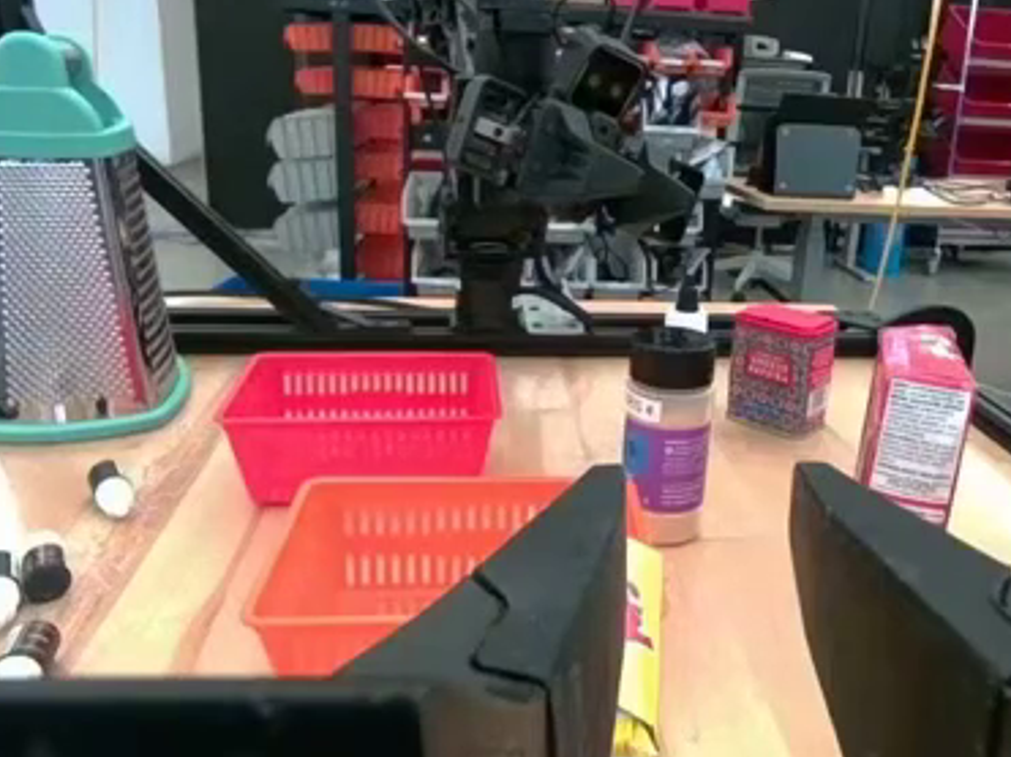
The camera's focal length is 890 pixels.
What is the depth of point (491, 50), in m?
0.589
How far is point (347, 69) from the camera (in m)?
2.587
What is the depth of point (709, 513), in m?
0.518
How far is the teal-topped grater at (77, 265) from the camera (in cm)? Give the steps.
True size ≈ 24.7 cm
Opposite edges: (67, 39), (86, 436)
Size in the image = √((86 − 67)² + (436 − 39)²) = 397 px
Distance = focal length × true size / size in the image = 890 × 24.7 / 397 = 55.4 cm
